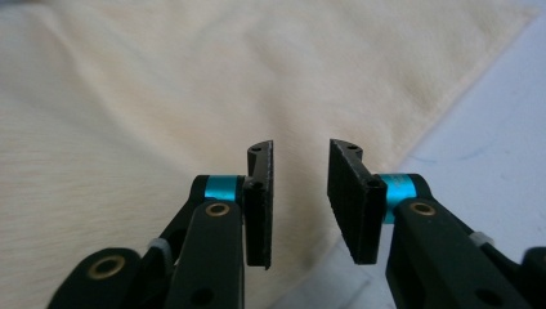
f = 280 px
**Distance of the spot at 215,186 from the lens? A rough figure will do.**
approximately 3 inches

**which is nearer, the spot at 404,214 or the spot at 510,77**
the spot at 404,214

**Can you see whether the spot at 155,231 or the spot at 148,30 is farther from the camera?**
the spot at 148,30

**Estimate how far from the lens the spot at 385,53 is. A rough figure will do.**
approximately 7 inches

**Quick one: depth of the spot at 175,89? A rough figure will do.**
approximately 7 inches

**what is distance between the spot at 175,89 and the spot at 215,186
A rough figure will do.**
approximately 5 inches

